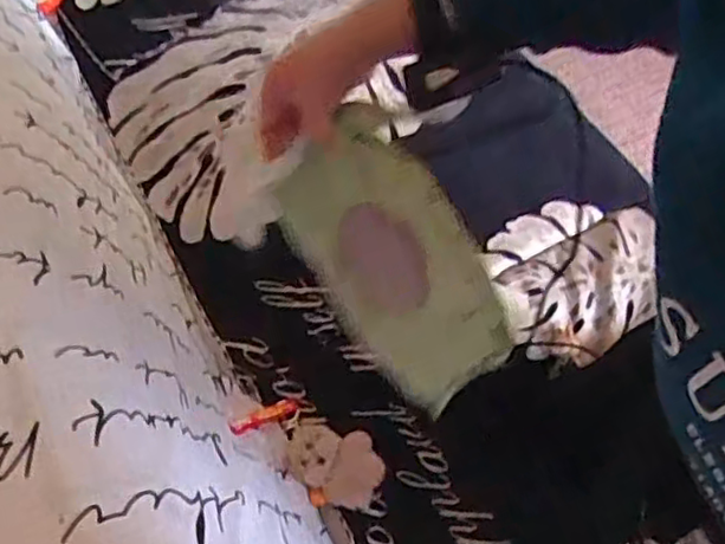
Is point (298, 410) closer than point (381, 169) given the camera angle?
No

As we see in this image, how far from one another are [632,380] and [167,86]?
83.6cm

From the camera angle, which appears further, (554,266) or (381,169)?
(554,266)

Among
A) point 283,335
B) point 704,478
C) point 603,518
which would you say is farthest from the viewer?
point 283,335

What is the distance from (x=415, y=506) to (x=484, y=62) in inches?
20.12

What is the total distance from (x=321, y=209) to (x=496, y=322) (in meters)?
0.172

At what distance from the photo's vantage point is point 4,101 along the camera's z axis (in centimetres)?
79.4

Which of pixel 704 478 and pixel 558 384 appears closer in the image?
pixel 704 478

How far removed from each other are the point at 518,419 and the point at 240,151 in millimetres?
549

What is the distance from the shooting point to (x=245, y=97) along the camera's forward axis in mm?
1183

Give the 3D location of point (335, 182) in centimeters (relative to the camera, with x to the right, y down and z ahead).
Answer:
(-2.2, -7.3, 61.4)

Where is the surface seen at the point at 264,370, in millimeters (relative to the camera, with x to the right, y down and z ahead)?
(-122, 122, 929)

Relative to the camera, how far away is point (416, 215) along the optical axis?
24.21 inches

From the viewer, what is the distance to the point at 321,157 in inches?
23.95

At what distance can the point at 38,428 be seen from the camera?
1.682 ft

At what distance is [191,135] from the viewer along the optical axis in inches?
45.43

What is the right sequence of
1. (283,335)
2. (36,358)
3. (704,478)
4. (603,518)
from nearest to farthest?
(704,478)
(36,358)
(603,518)
(283,335)

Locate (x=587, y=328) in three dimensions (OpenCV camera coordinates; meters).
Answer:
(0.307, 0.077, 1.024)

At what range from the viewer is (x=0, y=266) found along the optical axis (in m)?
0.609

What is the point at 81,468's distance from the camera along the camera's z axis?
50.6 cm

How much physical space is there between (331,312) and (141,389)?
36.9cm

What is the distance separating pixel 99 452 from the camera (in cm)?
52.5

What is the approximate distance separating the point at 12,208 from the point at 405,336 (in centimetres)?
36.5
